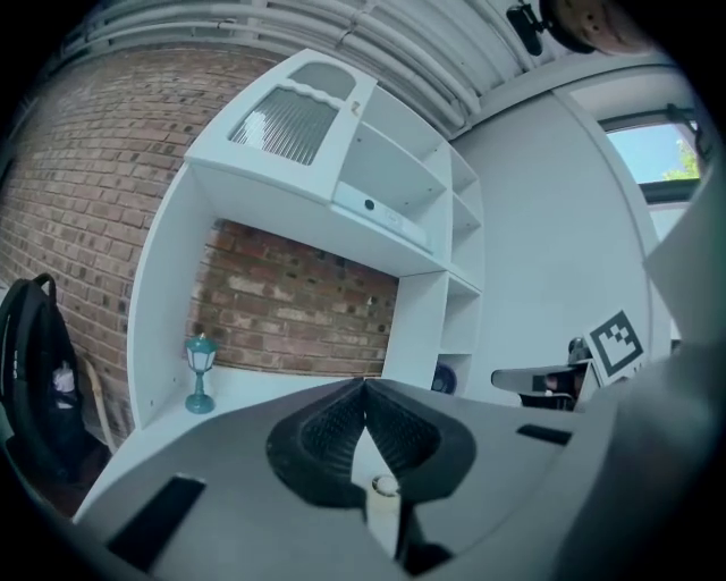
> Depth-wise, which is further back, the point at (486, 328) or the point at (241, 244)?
The point at (486, 328)
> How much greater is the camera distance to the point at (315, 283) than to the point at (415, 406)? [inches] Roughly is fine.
Approx. 22 inches
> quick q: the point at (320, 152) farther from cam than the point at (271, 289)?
No
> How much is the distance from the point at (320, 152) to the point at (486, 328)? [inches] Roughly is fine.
Approx. 40 inches
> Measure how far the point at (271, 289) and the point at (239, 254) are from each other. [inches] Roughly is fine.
Approx. 6 inches
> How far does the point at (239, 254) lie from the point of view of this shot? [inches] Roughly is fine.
Approx. 20 inches
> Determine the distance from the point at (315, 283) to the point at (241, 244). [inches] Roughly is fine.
Approx. 12 inches
